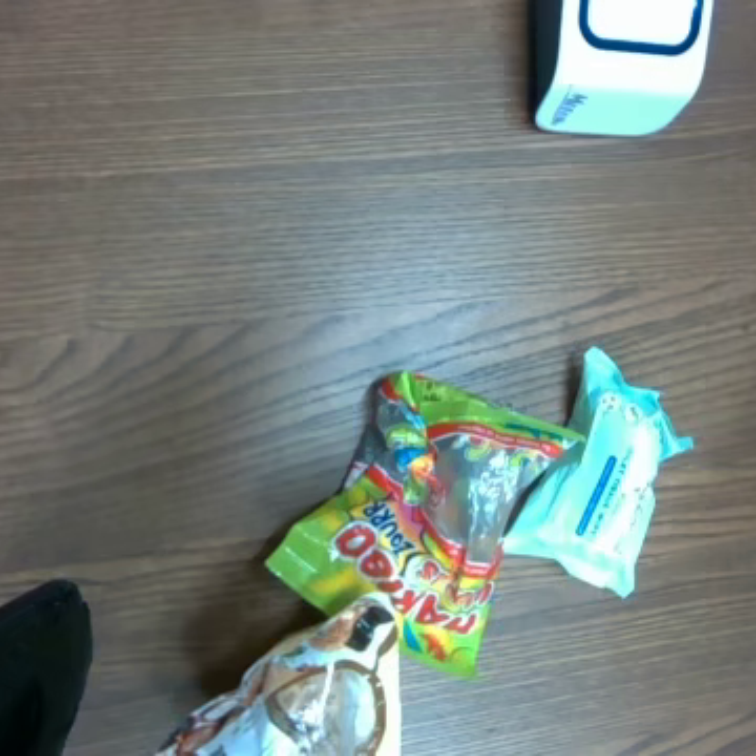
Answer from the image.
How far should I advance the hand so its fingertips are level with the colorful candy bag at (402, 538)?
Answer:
~8.7 in
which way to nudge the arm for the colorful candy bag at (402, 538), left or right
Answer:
left
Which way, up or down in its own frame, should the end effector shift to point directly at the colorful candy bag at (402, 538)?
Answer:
down
